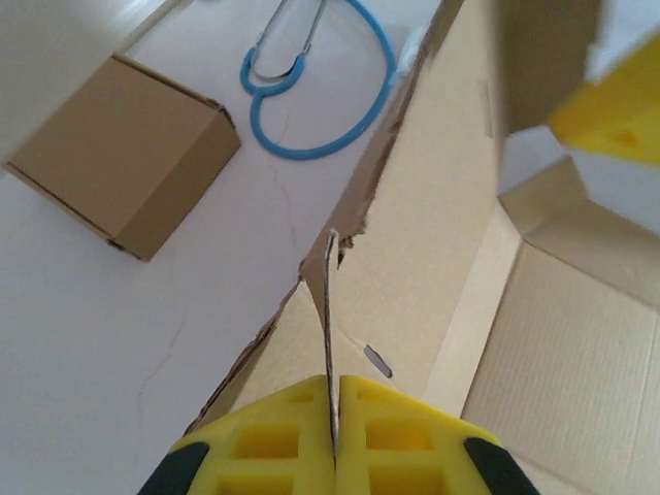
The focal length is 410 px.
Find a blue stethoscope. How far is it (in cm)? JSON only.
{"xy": [283, 83], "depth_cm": 42.8}
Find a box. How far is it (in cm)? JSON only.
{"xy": [131, 152], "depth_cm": 36.1}
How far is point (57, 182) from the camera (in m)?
0.360
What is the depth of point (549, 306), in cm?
29.0
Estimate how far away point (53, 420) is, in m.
0.336
